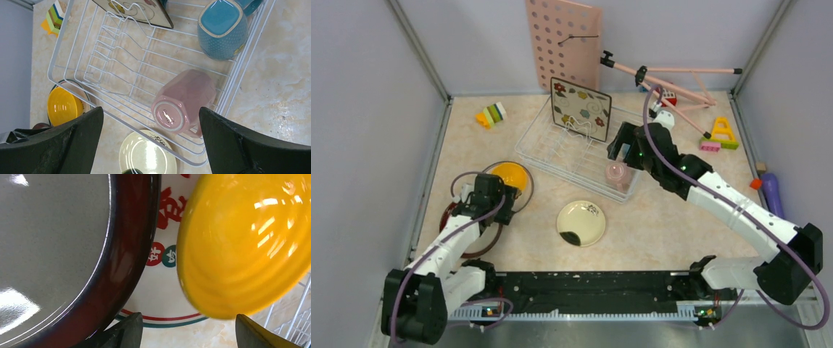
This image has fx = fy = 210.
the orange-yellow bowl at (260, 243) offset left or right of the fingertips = right 0.055 metres
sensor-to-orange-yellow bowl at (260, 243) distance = 0.160 metres
